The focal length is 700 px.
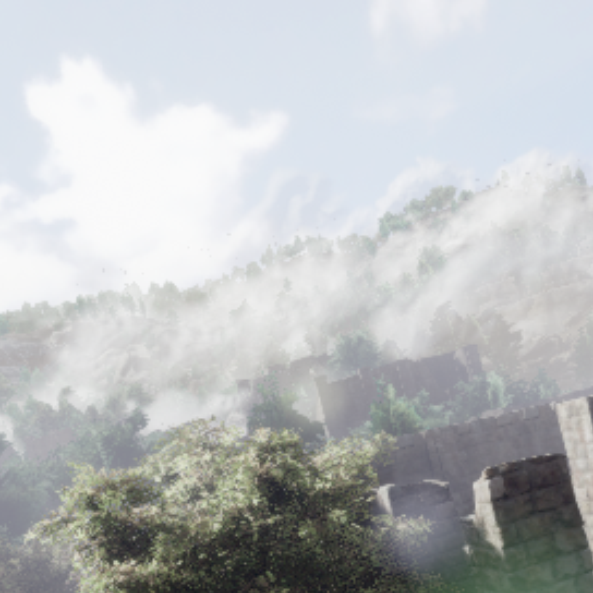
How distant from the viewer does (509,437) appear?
2507cm

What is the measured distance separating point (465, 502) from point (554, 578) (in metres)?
15.2

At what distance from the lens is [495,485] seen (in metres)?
9.07

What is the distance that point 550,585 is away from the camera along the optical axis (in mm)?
8842

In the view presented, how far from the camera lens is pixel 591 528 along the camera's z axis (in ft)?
49.2

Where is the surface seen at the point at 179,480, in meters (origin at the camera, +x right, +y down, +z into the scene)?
(-2.52, 4.14, 15.09)

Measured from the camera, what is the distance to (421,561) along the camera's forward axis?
13.2 metres

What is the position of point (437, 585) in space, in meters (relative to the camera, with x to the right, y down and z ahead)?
(2.21, 4.53, 10.09)

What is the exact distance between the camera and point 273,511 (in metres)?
10.7

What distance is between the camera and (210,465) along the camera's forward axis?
15.0 meters

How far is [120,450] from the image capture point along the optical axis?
2087 inches

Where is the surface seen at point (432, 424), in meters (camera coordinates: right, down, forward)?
(13.34, 12.63, 65.54)

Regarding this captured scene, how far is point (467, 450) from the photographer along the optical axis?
971 inches
